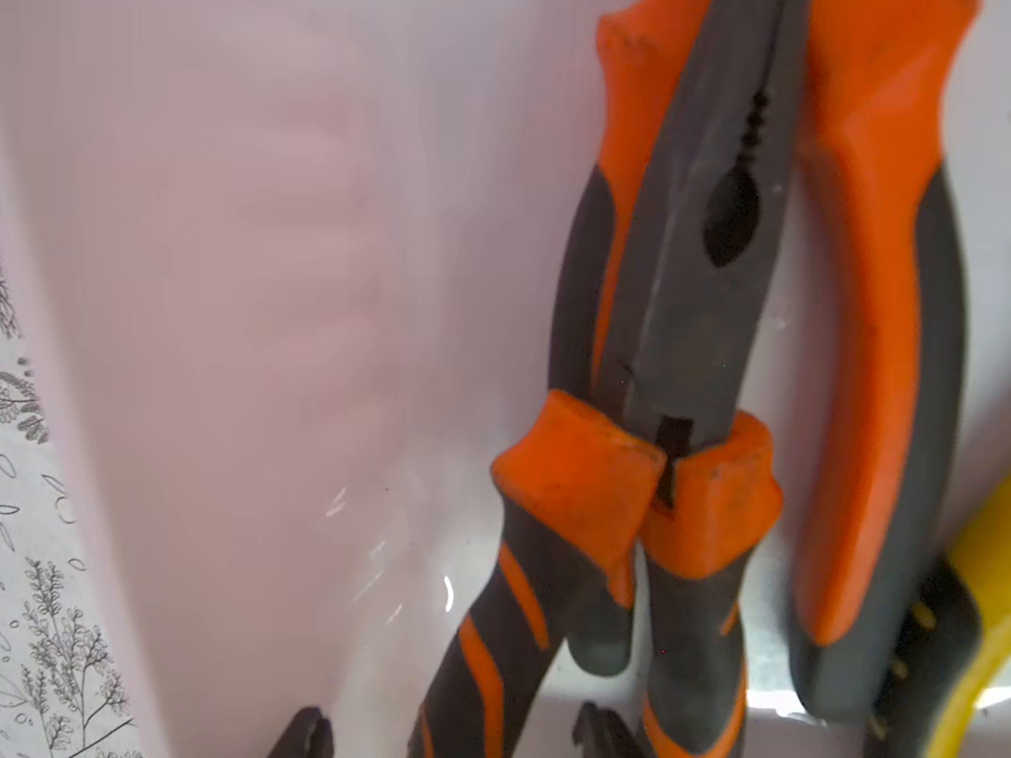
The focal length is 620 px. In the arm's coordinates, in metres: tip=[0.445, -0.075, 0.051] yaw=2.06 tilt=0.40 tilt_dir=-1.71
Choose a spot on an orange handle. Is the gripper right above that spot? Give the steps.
Orange handle: pixel (453, 716)
Going straight down, the gripper lands at: (474, 731)
Offset right in the image ≈ 0.000 m
Offset up in the image ≈ 0.008 m
Image right, in the arm's axes = (cos(yaw), sin(yaw)) = (cos(2.06), sin(2.06)) = (-0.470, 0.883)
Image up, in the arm's axes = (-sin(yaw), cos(yaw)) = (-0.883, -0.470)
Move = offset right · image right + offset up · image up = 0.000 · (-0.470, 0.883) + 0.008 · (-0.883, -0.470) = (-0.007, -0.004) m
New position = tip + move = (0.445, -0.075) + (-0.007, -0.004) = (0.438, -0.079) m
Length of the move = √((-0.007)² + (-0.004)²) = 0.008 m
Lined up (within 0.02 m)? 0.008 < 0.02, so yes
